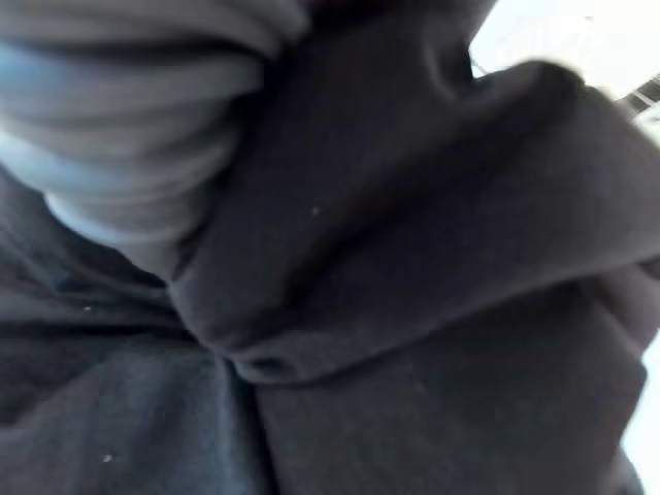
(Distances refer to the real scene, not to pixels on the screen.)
(1) what is distance between the point at (440,53) and the point at (601,410)
Solution: 78 millimeters
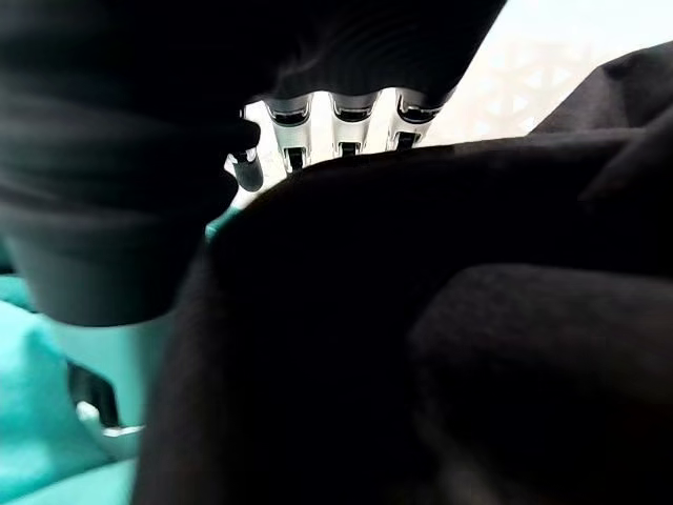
(2) what is distance between the point at (142,304) and the point at (462,467)
Solution: 97 millimeters
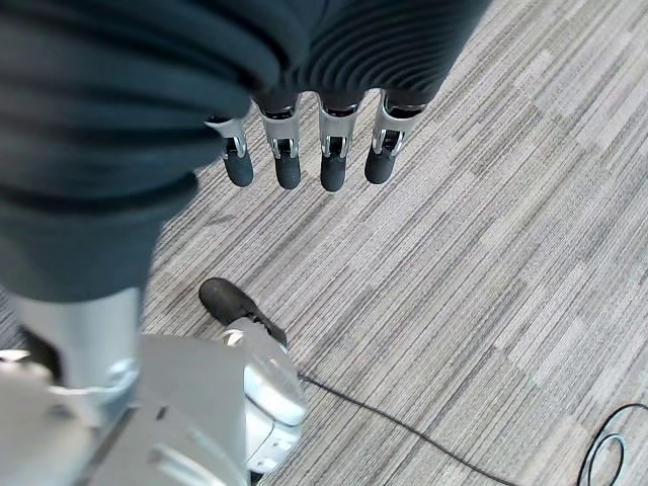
(3) what is distance between the point at (147,276) and the point at (595,28)
Solution: 1070 millimeters
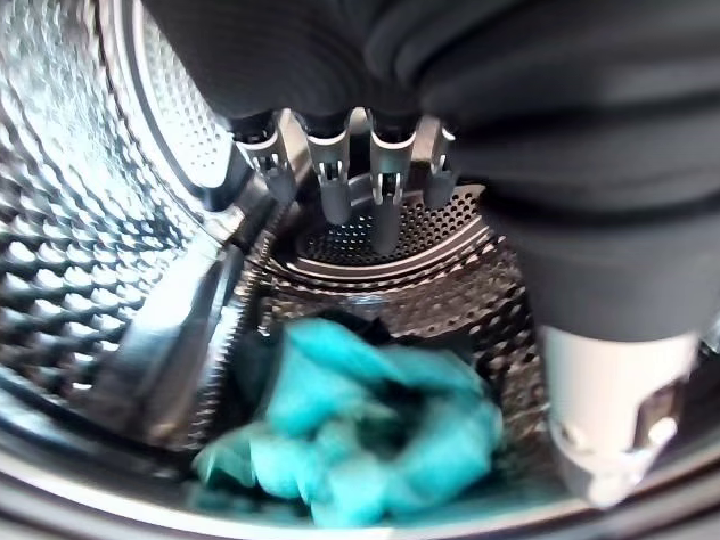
(4) what is distance between the point at (275,170) and the point at (587,447)
Solution: 143 millimeters
